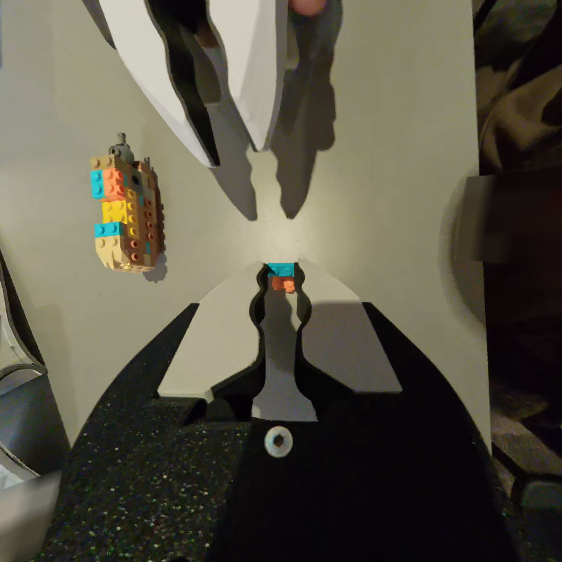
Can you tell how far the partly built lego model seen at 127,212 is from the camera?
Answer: I'd say 14.7 centimeters.
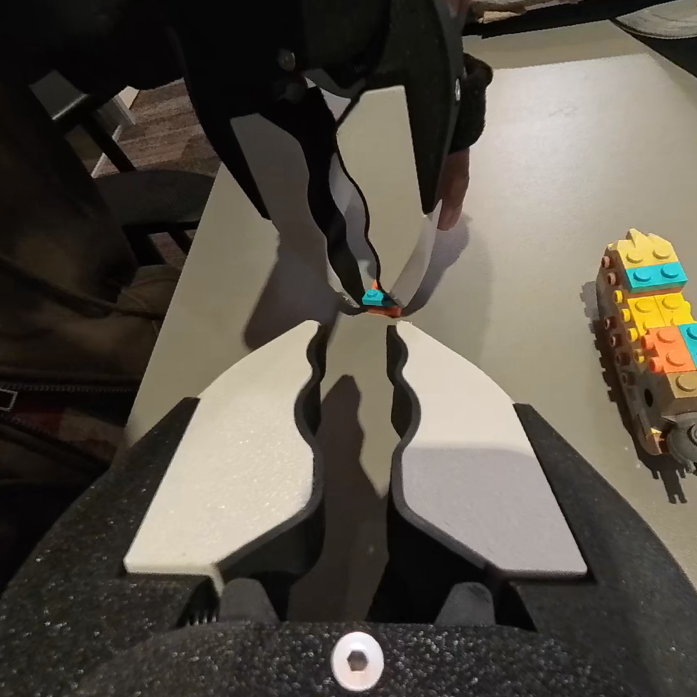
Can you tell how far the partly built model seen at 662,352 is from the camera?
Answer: I'd say 12.9 centimeters.
